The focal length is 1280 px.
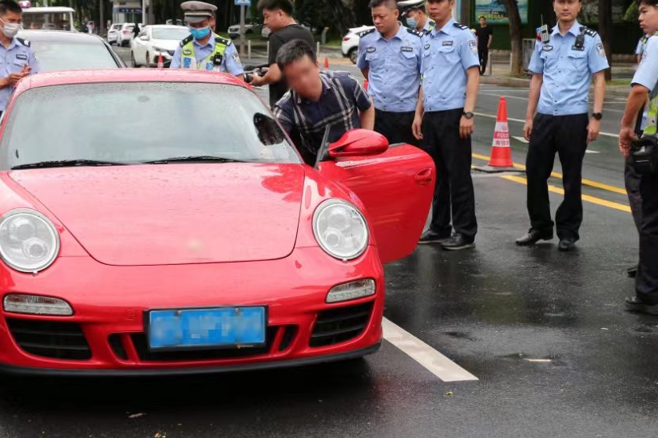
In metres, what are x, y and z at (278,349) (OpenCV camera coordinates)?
(-0.19, 0.49, 4.85)

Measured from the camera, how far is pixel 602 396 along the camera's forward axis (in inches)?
199

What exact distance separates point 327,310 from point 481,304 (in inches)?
81.7

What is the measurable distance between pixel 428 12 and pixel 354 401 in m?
4.16

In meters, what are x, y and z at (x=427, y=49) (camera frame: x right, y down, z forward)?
(0.67, -1.15, 8.59)

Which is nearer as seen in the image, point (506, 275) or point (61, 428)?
point (61, 428)

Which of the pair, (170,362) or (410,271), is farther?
(410,271)

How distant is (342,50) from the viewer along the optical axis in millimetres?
49338

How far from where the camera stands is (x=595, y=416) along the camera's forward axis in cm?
480

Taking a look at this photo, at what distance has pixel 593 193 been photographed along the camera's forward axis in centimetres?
1147

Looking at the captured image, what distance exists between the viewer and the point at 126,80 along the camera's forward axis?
6.22m

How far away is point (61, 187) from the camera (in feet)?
17.4

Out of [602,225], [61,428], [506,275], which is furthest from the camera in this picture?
[602,225]

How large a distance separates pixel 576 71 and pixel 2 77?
408 cm

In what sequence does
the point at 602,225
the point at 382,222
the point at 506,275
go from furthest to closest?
the point at 602,225 → the point at 506,275 → the point at 382,222

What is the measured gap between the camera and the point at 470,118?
330 inches

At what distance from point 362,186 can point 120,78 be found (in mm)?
1296

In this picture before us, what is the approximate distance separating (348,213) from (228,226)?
0.53 metres

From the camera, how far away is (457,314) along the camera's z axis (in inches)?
258

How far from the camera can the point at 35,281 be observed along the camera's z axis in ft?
15.6

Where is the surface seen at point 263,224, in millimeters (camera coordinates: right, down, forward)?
(-259, 22, 5092)

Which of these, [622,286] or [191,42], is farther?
[191,42]

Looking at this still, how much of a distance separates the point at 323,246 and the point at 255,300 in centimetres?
45
